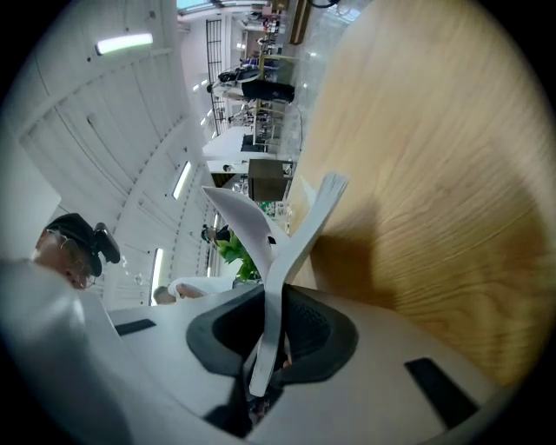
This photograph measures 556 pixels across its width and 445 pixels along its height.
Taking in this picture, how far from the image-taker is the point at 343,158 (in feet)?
0.39

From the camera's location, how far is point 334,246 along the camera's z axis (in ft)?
0.45

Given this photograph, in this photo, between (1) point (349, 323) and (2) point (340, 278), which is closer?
(1) point (349, 323)

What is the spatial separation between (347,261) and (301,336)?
77 mm

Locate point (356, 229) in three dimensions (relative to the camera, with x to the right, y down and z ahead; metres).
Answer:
(0.069, 0.009, 0.105)

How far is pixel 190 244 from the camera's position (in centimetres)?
388.2

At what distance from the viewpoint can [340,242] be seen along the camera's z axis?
128mm

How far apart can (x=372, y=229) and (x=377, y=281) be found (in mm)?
39

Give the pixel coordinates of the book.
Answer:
[295,234]

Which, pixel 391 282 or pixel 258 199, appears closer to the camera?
pixel 391 282

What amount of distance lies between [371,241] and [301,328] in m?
0.08

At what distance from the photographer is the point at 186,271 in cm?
347.5

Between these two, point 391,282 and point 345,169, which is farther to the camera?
point 345,169

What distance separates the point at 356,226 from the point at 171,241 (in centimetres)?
411.3

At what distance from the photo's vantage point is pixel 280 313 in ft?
0.29

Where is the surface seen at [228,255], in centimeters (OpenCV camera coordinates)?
(-25.5, 18.8, 63.8)

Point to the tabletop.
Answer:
(434, 173)

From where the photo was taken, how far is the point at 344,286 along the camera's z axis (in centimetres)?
11.4

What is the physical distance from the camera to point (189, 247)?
3811mm
